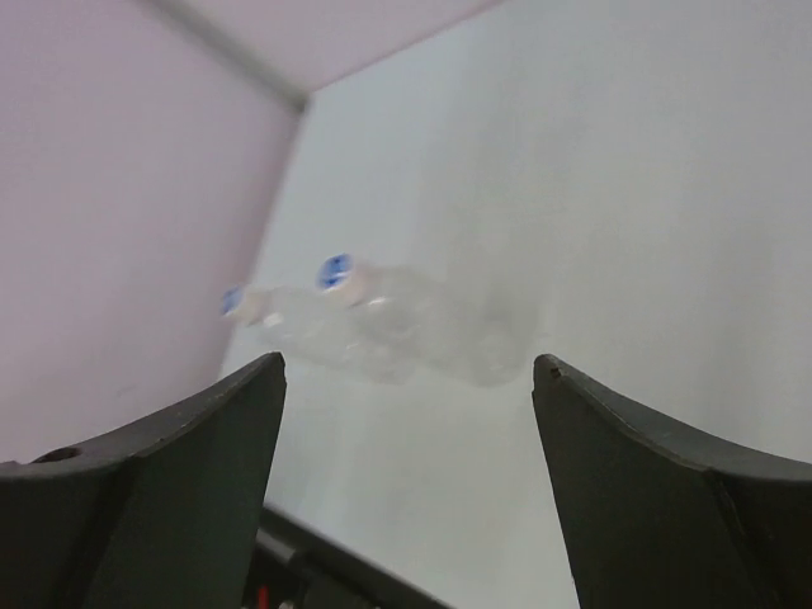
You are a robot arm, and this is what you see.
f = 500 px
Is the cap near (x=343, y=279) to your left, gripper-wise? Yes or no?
yes

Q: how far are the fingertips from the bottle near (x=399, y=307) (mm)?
199 mm in a straight line.

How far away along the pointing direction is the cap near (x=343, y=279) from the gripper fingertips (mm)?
135 mm.

